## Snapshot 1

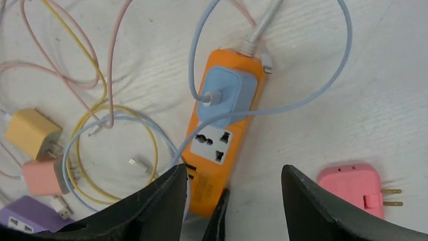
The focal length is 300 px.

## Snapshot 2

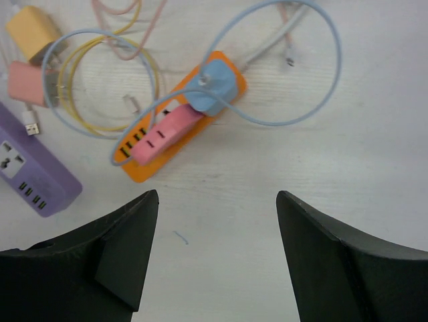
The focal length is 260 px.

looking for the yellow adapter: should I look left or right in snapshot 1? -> left
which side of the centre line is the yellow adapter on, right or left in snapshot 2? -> left
